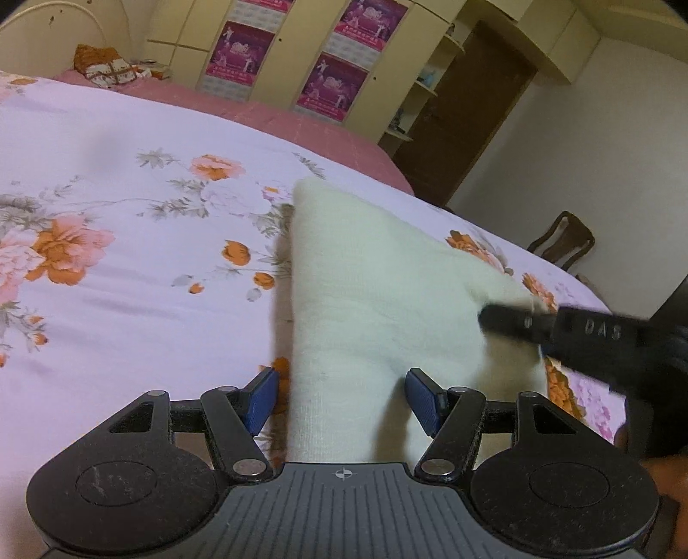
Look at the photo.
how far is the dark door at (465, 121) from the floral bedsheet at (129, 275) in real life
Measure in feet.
About 10.9 ft.

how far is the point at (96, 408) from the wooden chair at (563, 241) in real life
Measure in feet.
About 8.6 ft.

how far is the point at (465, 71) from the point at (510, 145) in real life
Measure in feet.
About 2.9 ft.

